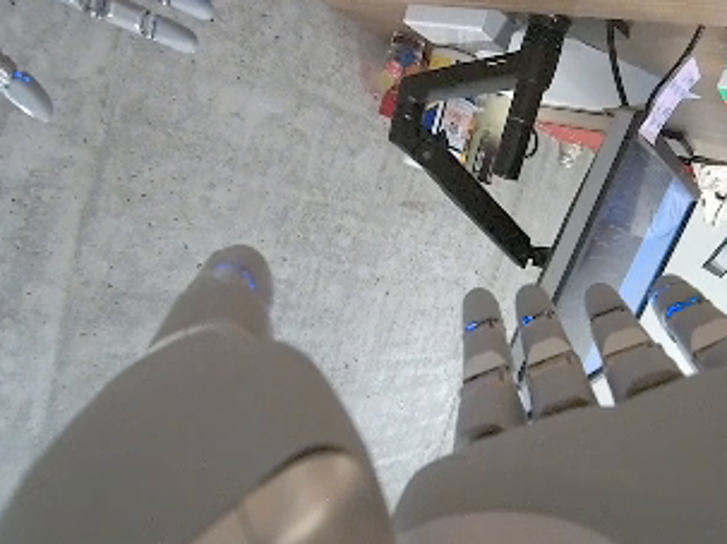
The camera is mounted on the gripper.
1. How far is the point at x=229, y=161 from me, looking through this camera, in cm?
100.3
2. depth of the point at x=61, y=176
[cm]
85.5
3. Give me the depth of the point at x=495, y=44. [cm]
68.1
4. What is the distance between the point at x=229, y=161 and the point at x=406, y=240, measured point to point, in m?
0.517
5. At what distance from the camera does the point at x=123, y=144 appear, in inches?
35.2
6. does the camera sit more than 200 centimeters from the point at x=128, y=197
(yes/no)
No.
